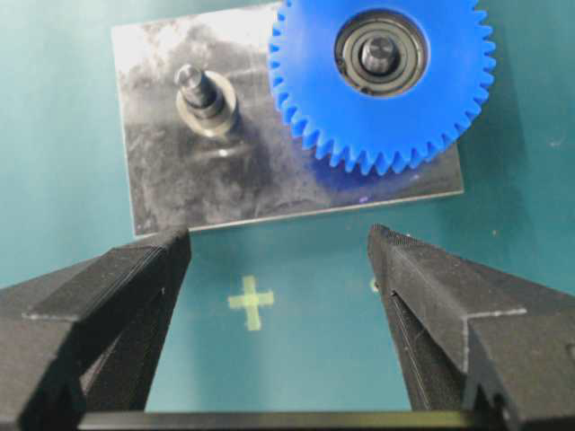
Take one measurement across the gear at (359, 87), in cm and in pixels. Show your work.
Physical size ≈ 7.9 cm
Edge pixels: (271, 87), (488, 87)
Apparent size = 488 − 271 = 217 px
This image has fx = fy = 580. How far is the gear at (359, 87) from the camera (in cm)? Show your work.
Depth = focal length × physical size / apparent size = 580 × 7.9 / 217 = 21.1 cm
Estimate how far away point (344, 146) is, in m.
0.205
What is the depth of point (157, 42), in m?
0.271
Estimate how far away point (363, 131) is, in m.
0.206
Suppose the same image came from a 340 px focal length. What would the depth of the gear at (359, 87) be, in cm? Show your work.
Depth = focal length × physical size / apparent size = 340 × 7.9 / 217 = 12.4 cm
